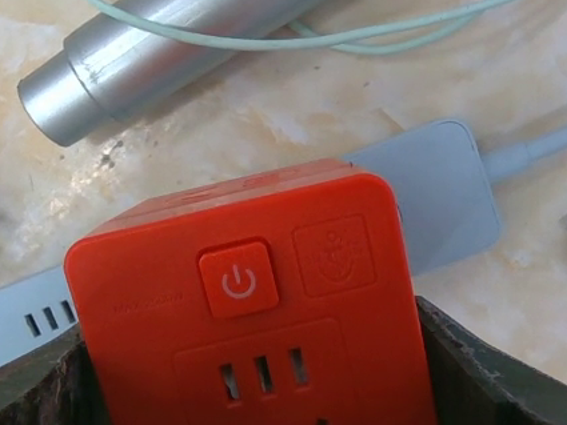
I'd like the distance from the camera to pixel (230,233). Answer in a sentence.
=> The depth of pixel (230,233) is 0.097 m.
I'm checking: pixel (311,0) further than 0.3 m from the camera? Answer yes or no.
=> no
How far does pixel (342,75) lie from the point of view of this shot? Answer in a sentence.
=> The distance from the camera to pixel (342,75) is 0.200 m.
Find the depth of pixel (494,63). Answer in a sentence.
=> From the viewpoint of this photo, pixel (494,63) is 0.199 m away.
how far apart pixel (562,73) and pixel (494,63)
Answer in a sentence.
=> The distance separating pixel (562,73) and pixel (494,63) is roughly 0.024 m.
What distance is pixel (390,168) from the camera at? Answer in a sentence.
=> The depth at pixel (390,168) is 0.176 m.
Please tell me the depth of pixel (454,97) as seen from the camera. Answer in a sentence.
=> The estimated depth of pixel (454,97) from the camera is 0.201 m.
